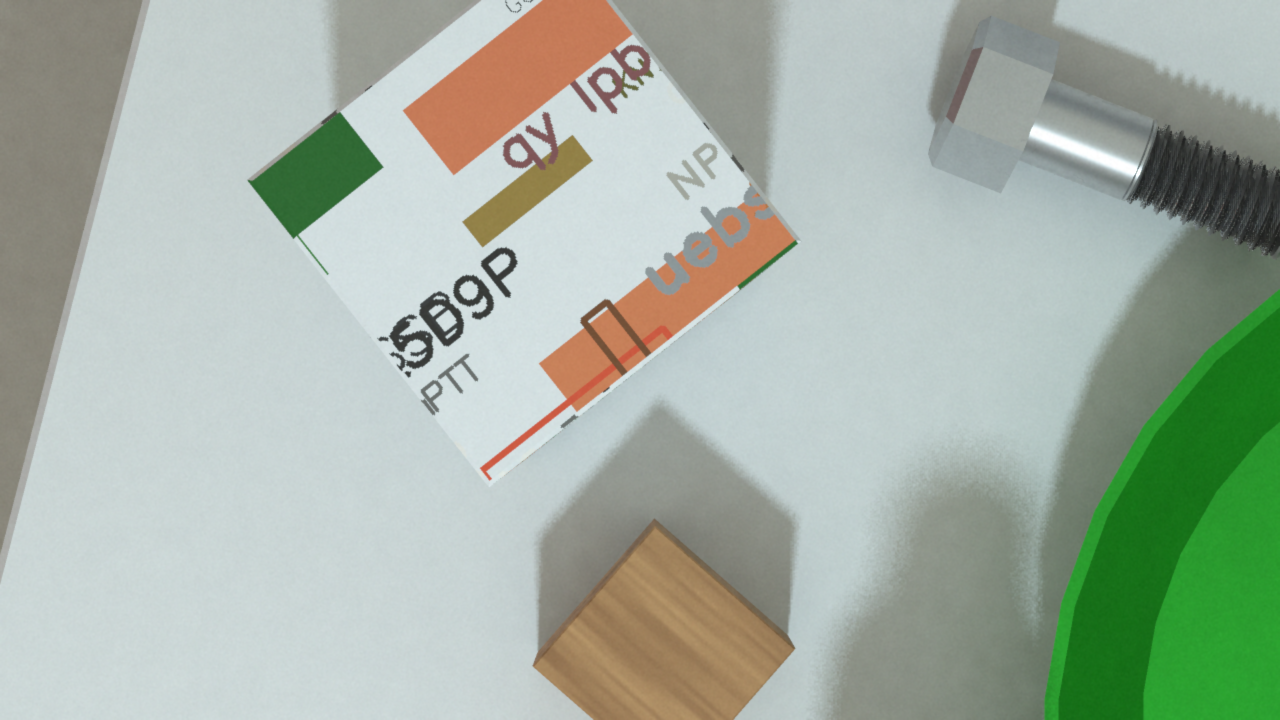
**Question:** Need to know the nearer one: the box seen at 523,217 or the block seen at 663,640.
**Answer:** box

**Question:** Compute the depth of point 667,321 in camera coordinates. Give it in inches. Leave out the unit.
**Answer:** 24.3

**Question:** Q: distance between point 587,196 and the block seen at 663,640? Give it in inches. Leave out the unit.
**Answer:** 7.0

**Question:** how far away is the bolt seen at 1091,142 from the camera in this shot
Give it in inches. Leave out the unit.
**Answer:** 31.0

**Question:** From the camera, how far is point 587,196? Give it in inches. Leave out the unit.
**Answer:** 24.3

**Question:** Q: distance between the bolt seen at 1091,142 and the box seen at 523,217? Give it in inches. Leave out the unit.
**Answer:** 8.2

**Question:** Which is nearest the camera out of point 815,71 and point 505,470?
**Answer:** point 505,470

